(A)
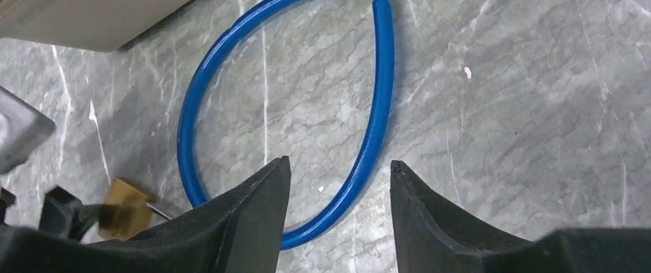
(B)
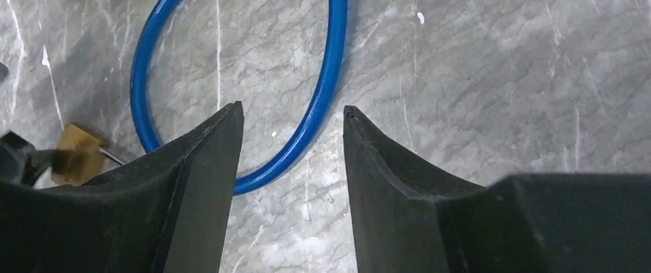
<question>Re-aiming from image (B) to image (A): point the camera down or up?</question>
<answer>Up</answer>
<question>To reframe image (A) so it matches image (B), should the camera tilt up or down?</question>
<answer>Down</answer>
